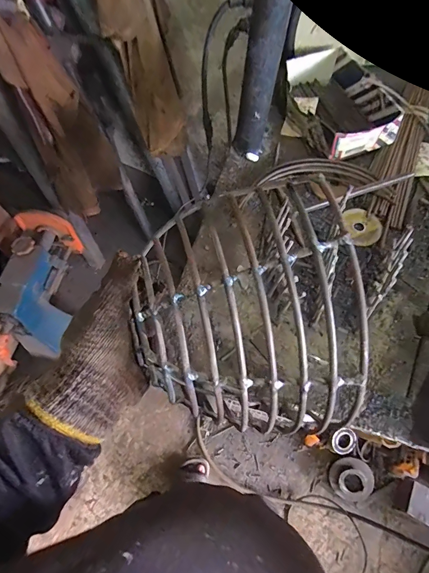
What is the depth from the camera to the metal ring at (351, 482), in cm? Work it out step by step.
Edges: (328, 479), (374, 479)
Actual size across the view ~ 15.7 cm
Size in pixels = 374 - 328 = 46 px
Focal length ~ 340 px
Distance from the camera = focal length * actual size / size in pixels = 340 * 15.7 / 46 = 116.0 cm
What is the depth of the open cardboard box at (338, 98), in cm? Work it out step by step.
Edges: (287, 109), (401, 109)
Actual size across the view ~ 21.4 cm
Size in pixels = 401 - 287 = 114 px
Distance from the camera = focal length * actual size / size in pixels = 340 * 21.4 / 114 = 63.8 cm
